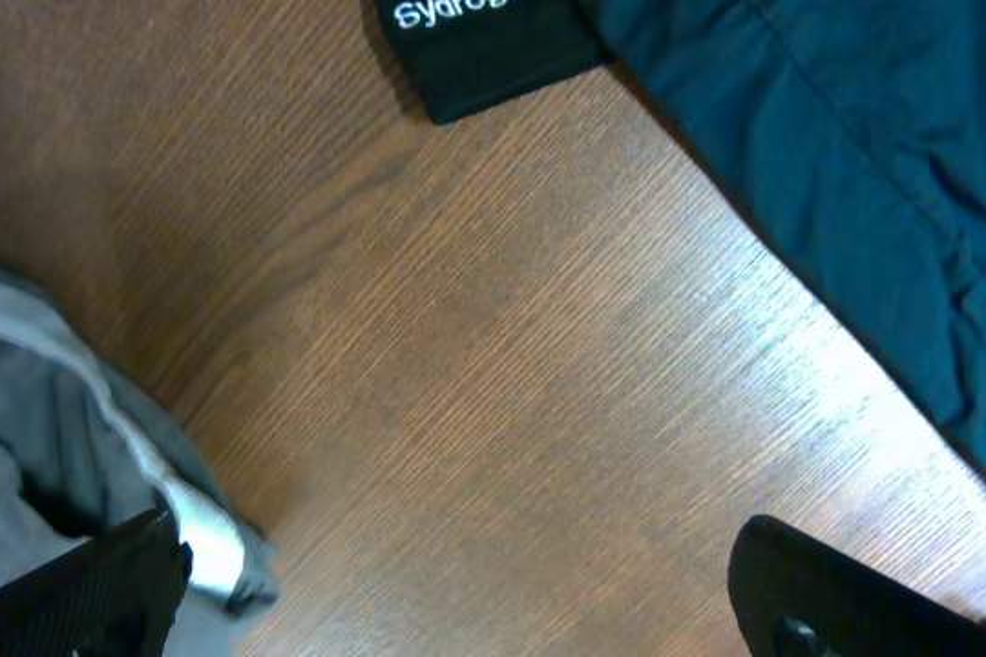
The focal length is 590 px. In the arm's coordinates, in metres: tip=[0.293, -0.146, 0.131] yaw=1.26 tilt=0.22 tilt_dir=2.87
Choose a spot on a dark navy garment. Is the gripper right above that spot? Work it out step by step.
Dark navy garment: at (857, 106)
Spot straight below the gripper: (462, 339)
Gap right in the image: about 0.143 m
Gap up in the image: about 0.088 m
Image right, in the arm's axes = (cos(yaw), sin(yaw)) = (cos(1.26), sin(1.26)) = (0.306, 0.952)
Image up, in the arm's axes = (-sin(yaw), cos(yaw)) = (-0.952, 0.306)
Move = gap right * image right + gap up * image up = 0.143 * (0.306, 0.952) + 0.088 * (-0.952, 0.306) = (-0.040, 0.163) m
Target = tip + move = (0.293, -0.146) + (-0.040, 0.163) = (0.253, 0.017) m
Length of the move = sqrt((-0.040)^2 + 0.163^2) = 0.168 m
Lined up (within 0.02 m)? 0.168 >= 0.02, so no
